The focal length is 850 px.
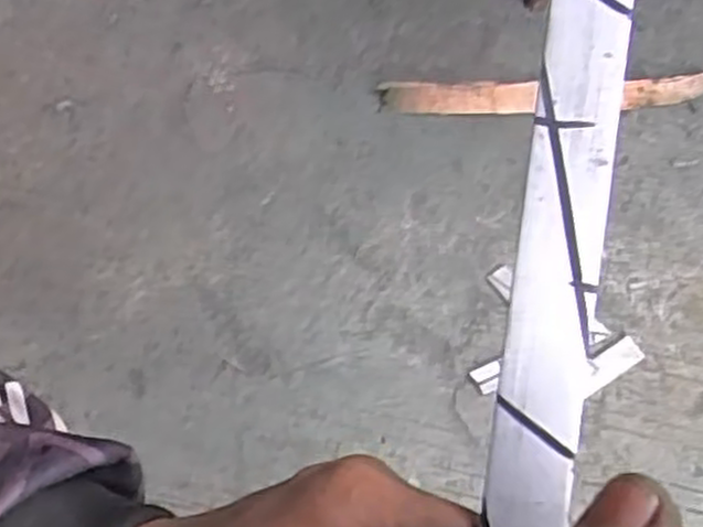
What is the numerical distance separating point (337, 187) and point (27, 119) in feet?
1.076

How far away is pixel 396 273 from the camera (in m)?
0.793

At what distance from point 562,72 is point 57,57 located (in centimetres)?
80.5

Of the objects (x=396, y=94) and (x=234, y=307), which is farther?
(x=396, y=94)

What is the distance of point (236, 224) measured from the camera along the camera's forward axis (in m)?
0.818

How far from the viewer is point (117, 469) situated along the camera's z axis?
26.4 centimetres

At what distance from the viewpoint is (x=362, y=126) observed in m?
0.861

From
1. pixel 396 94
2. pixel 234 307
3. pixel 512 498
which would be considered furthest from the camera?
pixel 396 94

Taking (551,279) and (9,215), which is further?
(9,215)

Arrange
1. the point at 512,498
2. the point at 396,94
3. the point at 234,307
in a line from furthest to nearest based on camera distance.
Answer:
1. the point at 396,94
2. the point at 234,307
3. the point at 512,498

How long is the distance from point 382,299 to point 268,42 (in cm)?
32.3

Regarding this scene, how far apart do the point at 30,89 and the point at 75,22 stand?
0.348ft

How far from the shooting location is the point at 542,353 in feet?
0.654

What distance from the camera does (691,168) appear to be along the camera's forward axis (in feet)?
2.693

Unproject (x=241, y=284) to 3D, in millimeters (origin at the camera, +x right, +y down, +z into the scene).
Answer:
(-103, 20, 795)

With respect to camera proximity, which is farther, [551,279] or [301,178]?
[301,178]

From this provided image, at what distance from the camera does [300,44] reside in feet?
2.977

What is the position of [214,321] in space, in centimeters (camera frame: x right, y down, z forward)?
(-12.6, 5.3, 78.3)

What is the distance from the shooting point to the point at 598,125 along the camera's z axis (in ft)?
0.661

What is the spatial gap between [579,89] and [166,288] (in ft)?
2.112

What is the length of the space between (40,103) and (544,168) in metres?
0.787

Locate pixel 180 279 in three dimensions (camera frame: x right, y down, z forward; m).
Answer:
(-0.161, 0.015, 0.801)

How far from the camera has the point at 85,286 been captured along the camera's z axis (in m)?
0.819
